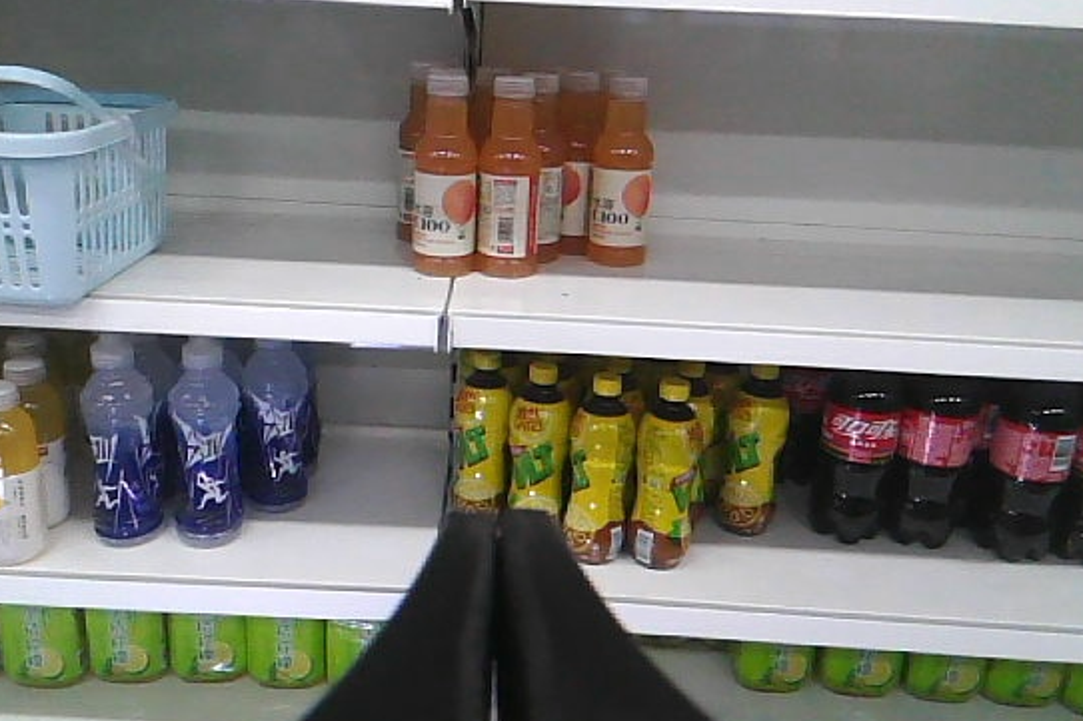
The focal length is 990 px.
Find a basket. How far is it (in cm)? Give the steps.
Position in the image: (8, 204)
Edges: (3, 304), (18, 67)
Size in pixels = sqrt((18 - 3)**2 + (304 - 67)**2) = 237 px
True size ~ 20.0 cm
Depth = focal length * true size / size in pixels = 990 * 20.0 / 237 = 83.5 cm
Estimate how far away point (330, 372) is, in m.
1.30
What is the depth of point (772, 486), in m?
1.10
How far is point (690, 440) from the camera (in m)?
1.00
